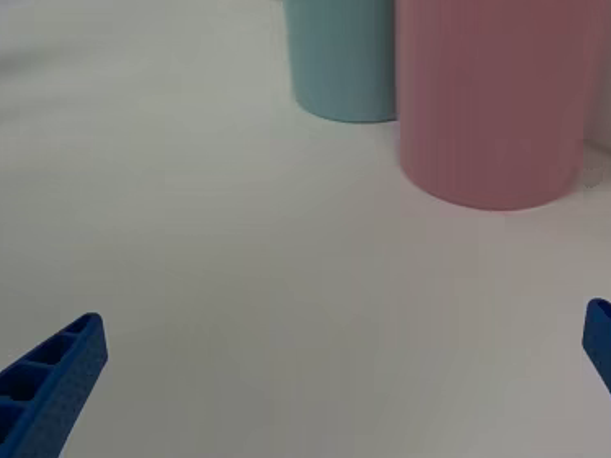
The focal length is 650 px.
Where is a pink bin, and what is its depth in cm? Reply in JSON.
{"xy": [503, 5], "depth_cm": 39.8}
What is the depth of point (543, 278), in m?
0.417
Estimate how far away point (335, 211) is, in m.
0.485
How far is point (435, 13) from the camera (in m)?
0.423
